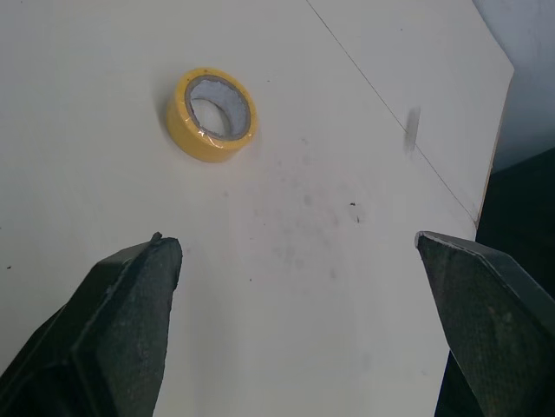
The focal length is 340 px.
What's the camera-distance offset of the surface at (337, 24) beyond the surface at (319, 339)? Reply in plain English.
Answer: I'd say 4 in.
Is the surface at (257, 221) at less than 4 in from the camera? (Y/N)
Answer: N
Measure how far the surface at (284, 240) and the surface at (194, 91) are from each other. Reply in plain English.
Answer: It comes to 4 in.
Range to the surface at (194, 91)? Reply in plain English.
Answer: Somewhere near 7 in.
Give me the depth of the surface at (212, 151). Reply in plain English.
Answer: It's 7 in away.
is the surface at (245, 370) closer than 3 in to the camera
(Y/N)
Answer: N
Estimate how far from the lens the surface at (284, 240) is. Reply in plain English.
Answer: About 8 in from the camera.
Could you tell me how far apart the surface at (245, 370) and the surface at (257, 221) really are? Reply in plain English.
Answer: approx 3 in
